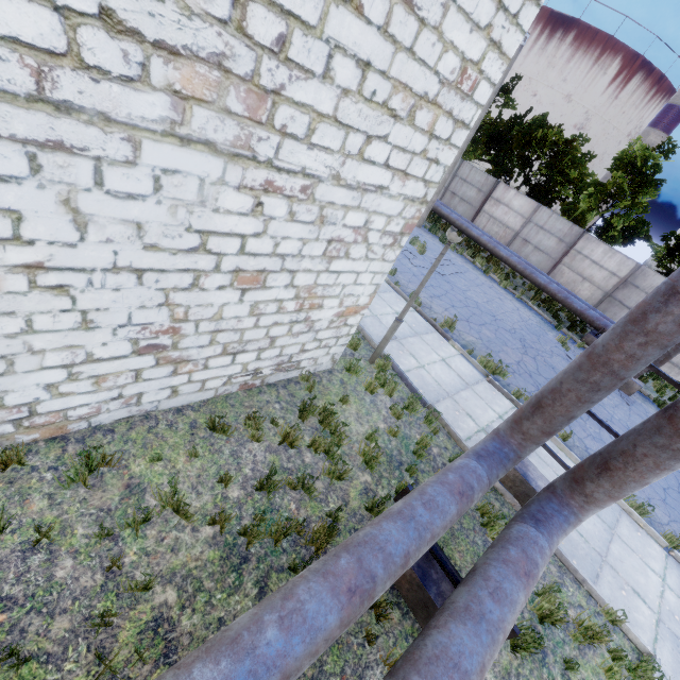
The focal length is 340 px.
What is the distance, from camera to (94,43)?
2.10 m

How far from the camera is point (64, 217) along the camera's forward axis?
264 cm

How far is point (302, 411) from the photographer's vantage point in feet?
19.3

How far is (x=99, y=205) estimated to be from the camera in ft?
8.91

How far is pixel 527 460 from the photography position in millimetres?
6562

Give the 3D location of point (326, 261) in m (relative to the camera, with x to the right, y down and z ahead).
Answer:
(-0.19, -1.09, 4.74)

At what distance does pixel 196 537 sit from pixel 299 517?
4.25ft

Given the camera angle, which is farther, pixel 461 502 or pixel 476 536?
pixel 476 536

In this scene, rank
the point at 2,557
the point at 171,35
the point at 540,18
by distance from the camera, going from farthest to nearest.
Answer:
the point at 540,18, the point at 2,557, the point at 171,35

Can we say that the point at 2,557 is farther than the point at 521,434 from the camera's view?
No

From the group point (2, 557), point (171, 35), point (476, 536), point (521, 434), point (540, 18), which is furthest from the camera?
point (540, 18)

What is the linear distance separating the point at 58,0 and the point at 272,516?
4.99m

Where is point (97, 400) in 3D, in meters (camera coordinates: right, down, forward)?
(-2.93, 0.72, 4.10)

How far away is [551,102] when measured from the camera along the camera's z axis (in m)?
72.9

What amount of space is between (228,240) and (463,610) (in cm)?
442

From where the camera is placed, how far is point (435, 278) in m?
14.0

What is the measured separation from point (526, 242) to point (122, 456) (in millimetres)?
21918

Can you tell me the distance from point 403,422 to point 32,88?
6.53 metres

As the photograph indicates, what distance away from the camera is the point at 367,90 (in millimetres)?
3334

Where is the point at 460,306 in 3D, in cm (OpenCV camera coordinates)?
(457, -127, 1290)

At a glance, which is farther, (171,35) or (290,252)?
(290,252)

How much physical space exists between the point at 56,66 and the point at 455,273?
608 inches

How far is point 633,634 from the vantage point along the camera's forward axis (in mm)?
5219
